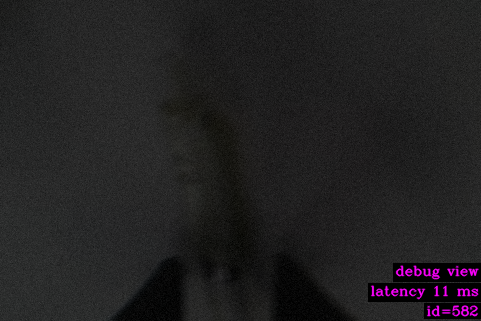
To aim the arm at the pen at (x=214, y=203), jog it 0.4cm left and 3.0cm up.
